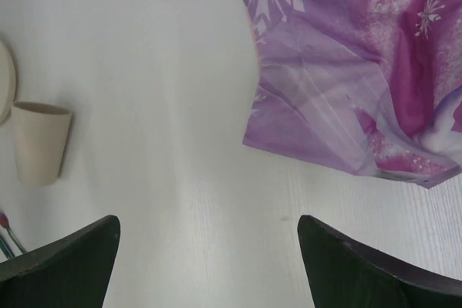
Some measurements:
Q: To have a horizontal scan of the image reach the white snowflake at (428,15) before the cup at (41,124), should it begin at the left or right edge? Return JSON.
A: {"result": "right"}
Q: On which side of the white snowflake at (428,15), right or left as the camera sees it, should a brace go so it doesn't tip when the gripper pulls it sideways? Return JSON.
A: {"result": "left"}
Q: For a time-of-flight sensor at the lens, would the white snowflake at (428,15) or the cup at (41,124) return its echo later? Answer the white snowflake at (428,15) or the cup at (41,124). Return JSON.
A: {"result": "the cup"}
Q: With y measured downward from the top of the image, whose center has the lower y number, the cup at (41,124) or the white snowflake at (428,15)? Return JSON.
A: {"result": "the white snowflake"}
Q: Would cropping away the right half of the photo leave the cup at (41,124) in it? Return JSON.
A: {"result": "yes"}
